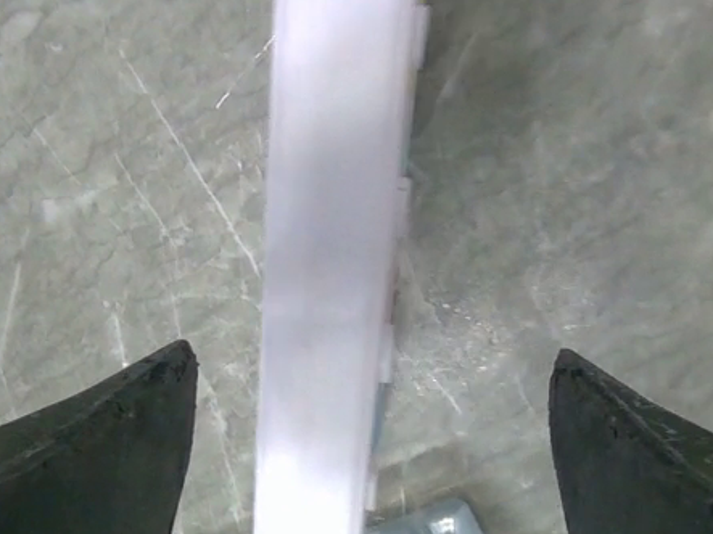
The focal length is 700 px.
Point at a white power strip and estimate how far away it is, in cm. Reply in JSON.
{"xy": [350, 24], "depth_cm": 14.9}
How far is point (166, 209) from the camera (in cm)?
24.9
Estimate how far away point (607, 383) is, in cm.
12.0
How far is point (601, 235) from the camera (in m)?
0.239
